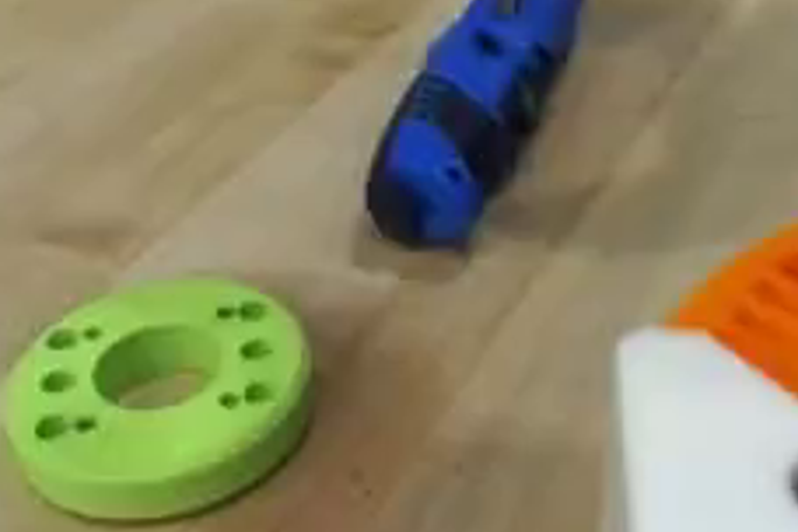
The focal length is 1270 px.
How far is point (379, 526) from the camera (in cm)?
35.6
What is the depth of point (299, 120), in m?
0.534
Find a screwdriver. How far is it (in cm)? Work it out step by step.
Position in the image: (481, 85)
Edges: (425, 62), (541, 120)
Span in the image = sqrt((541 - 425)**2 + (120 - 62)**2) = 130 px
Physical span ~ 5.0 cm
Distance from the camera = focal length * physical span / span in the image = 1270 * 5.0 / 130 = 48.8 cm
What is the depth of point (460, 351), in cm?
41.5
